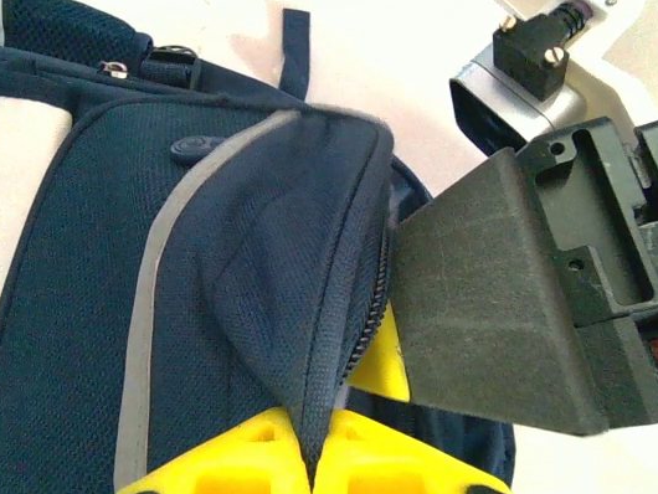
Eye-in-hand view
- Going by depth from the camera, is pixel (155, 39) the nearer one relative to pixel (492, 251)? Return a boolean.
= false
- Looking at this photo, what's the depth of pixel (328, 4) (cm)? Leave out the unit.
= 44.6
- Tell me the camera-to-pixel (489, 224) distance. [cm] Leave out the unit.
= 11.3
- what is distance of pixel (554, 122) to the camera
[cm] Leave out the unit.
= 15.5
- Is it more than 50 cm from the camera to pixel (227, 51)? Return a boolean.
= false
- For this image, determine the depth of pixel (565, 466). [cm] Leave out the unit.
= 35.4
